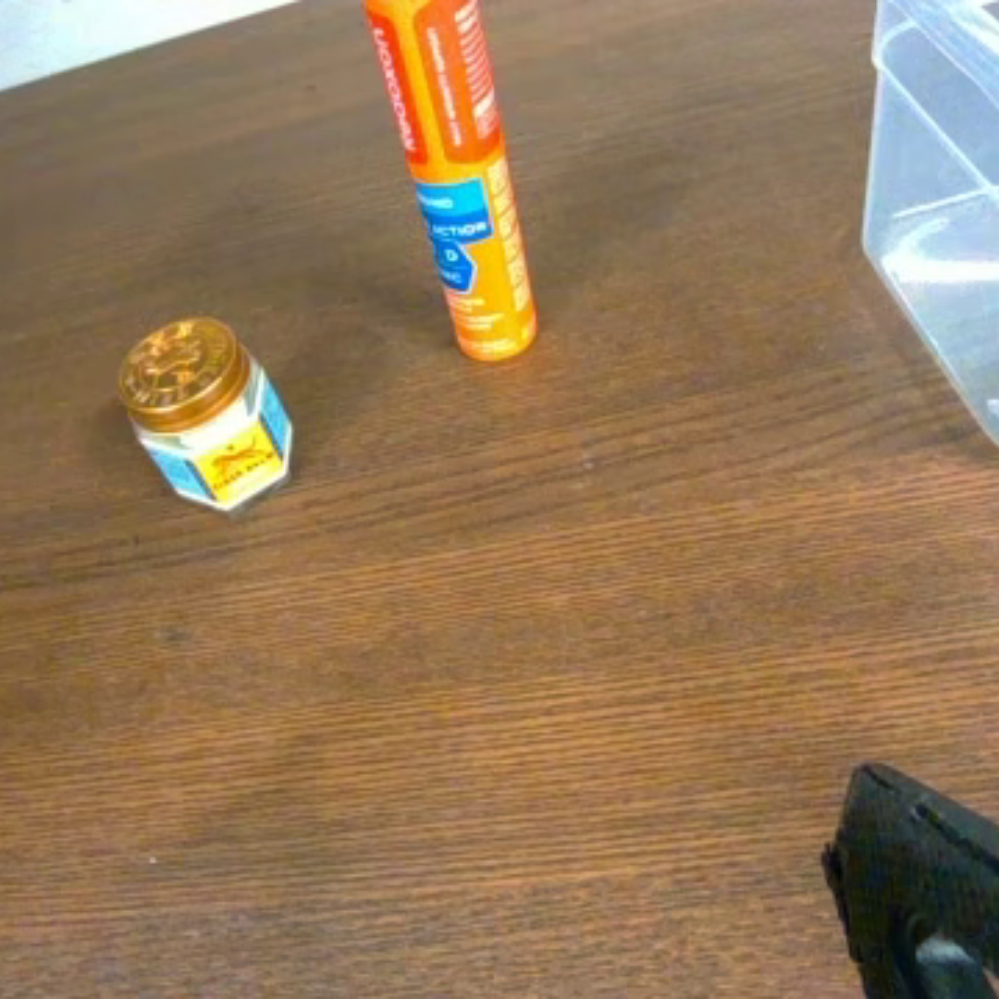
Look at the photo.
<question>Quick one: is the small gold-lidded jar under 92 mm wide?</question>
<answer>yes</answer>
<question>If you measured the small gold-lidded jar with a tape, what would you get along its longest side? Answer in mm.</question>
<answer>58 mm</answer>
<question>How far does the container at <489, 328> lie from the point of view of this shot? Answer in mm.</question>
<answer>297 mm</answer>
<question>Give an estimate of the distance between the small gold-lidded jar at <198, 392> and the container at <489, 328>. Answer in mm.</question>
<answer>98 mm</answer>
